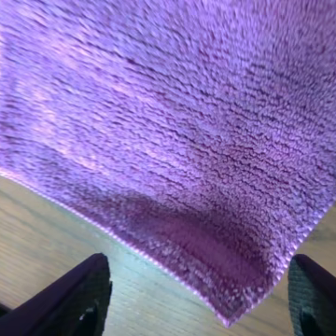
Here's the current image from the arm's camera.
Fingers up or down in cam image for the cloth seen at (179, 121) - up
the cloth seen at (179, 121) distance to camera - 4.6 inches
